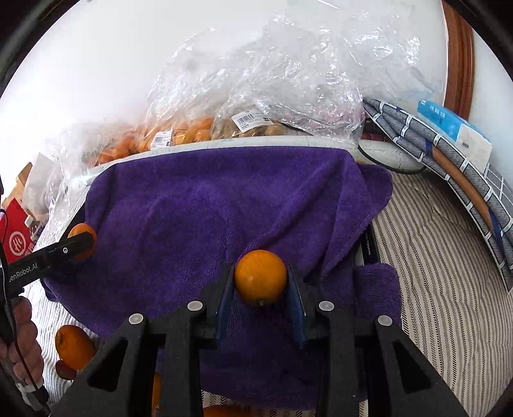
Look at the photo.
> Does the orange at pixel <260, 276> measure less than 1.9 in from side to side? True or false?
true
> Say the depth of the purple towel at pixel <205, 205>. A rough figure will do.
Approximately 8 in.
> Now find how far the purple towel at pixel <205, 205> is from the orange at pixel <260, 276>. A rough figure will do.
Best guess: 5 in.
